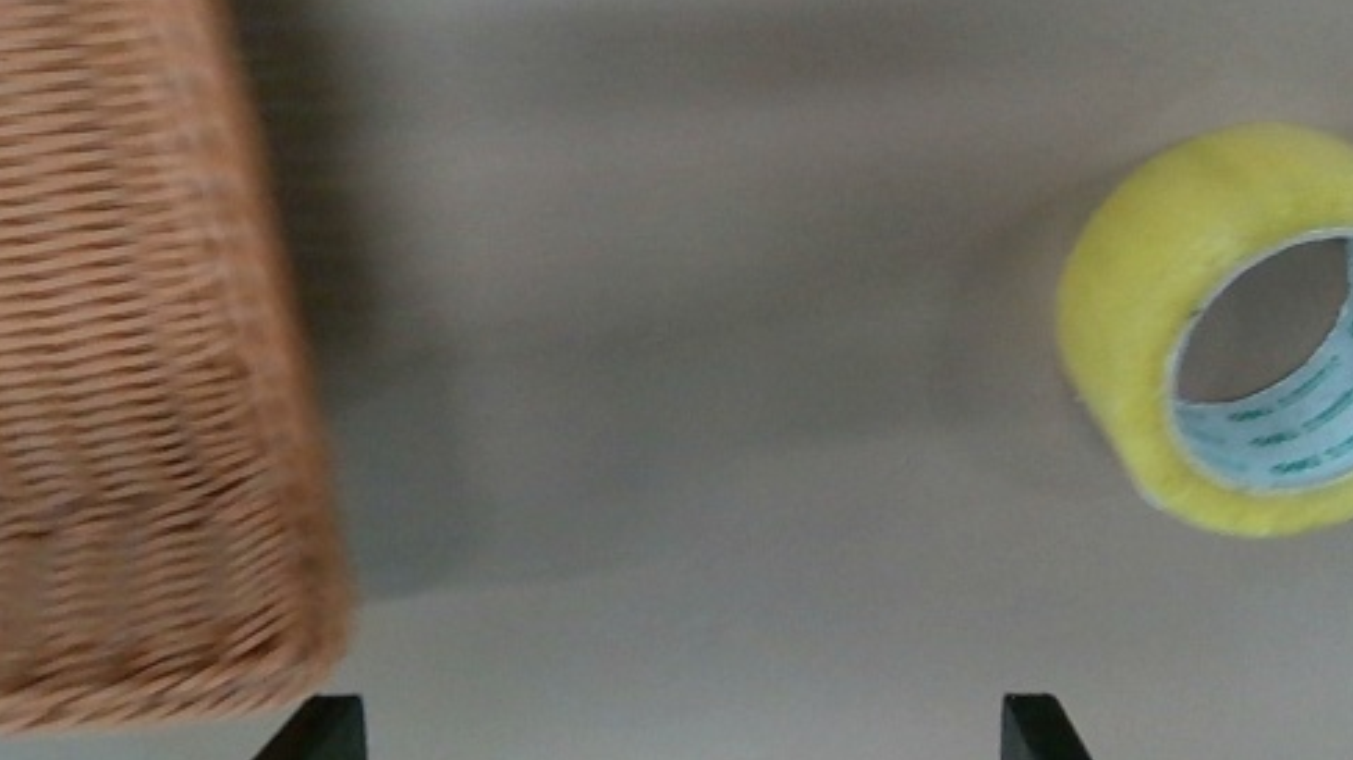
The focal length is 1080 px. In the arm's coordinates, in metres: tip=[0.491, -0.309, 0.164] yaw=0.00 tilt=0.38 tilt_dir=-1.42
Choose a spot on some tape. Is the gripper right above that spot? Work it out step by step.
Tape: pixel (1340, 436)
Where the gripper would land: (682, 283)
Error right in the image ≈ 0.190 m
Error up in the image ≈ -0.047 m
Image right, in the arm's axes = (cos(yaw), sin(yaw)) = (cos(0.00), sin(0.00)) = (1.000, 0.000)
Image up, in the arm's axes = (-sin(yaw), cos(yaw)) = (0.000, 1.000)
Move = error right * image right + error up * image up = 0.190 * (1.000, 0.000) + (-0.047) * (0.000, 1.000) = (0.190, -0.047) m
Target = tip + move = (0.491, -0.309) + (0.190, -0.047) = (0.681, -0.356) m
Distance to move = sqrt(0.190^2 + (-0.047)^2) = 0.196 m
Lined up (within 0.02 m)? 0.196 >= 0.02, so no
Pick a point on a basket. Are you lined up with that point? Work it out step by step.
Basket: pixel (101, 536)
Where the gripper would land: (682, 283)
Error right in the image ≈ -0.175 m
Error up in the image ≈ -0.067 m
Image right, in the arm's axes = (cos(yaw), sin(yaw)) = (cos(0.00), sin(0.00)) = (1.000, 0.000)
Image up, in the arm's axes = (-sin(yaw), cos(yaw)) = (0.000, 1.000)
Move = error right * image right + error up * image up = -0.175 * (1.000, 0.000) + (-0.067) * (0.000, 1.000) = (-0.175, -0.067) m
Target = tip + move = (0.491, -0.309) + (-0.175, -0.067) = (0.316, -0.376) m
Distance to move = sqrt((-0.175)^2 + (-0.067)^2) = 0.187 m
Lined up (within 0.02 m)? 0.187 >= 0.02, so no
